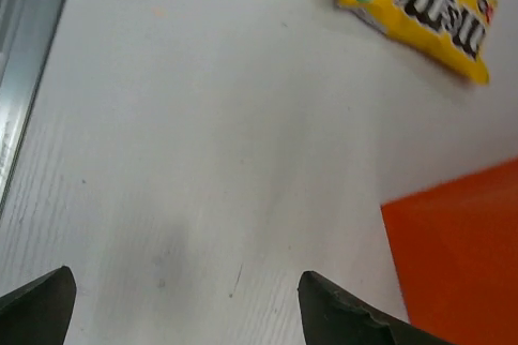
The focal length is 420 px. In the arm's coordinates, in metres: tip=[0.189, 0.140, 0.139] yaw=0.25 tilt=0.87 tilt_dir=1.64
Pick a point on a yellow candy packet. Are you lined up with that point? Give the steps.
Yellow candy packet: pixel (424, 9)
Where the gripper would land if lowered straight down: (153, 250)
Error right in the picture ≈ 0.174 m
Error up in the picture ≈ 0.159 m
Picture right, in the arm's axes = (cos(yaw), sin(yaw)) = (cos(0.25), sin(0.25)) = (0.969, 0.247)
Picture up, in the arm's axes = (-sin(yaw), cos(yaw)) = (-0.247, 0.969)
Move = error right × picture right + error up × picture up = 0.174 × (0.969, 0.247) + 0.159 × (-0.247, 0.969) = (0.129, 0.197) m
Goal = tip + move = (0.189, 0.140) + (0.129, 0.197) = (0.318, 0.337) m
Distance to move = √(0.129² + 0.197²) = 0.235 m
Lined up (within 0.02 m)? 0.235 ≥ 0.02, so no
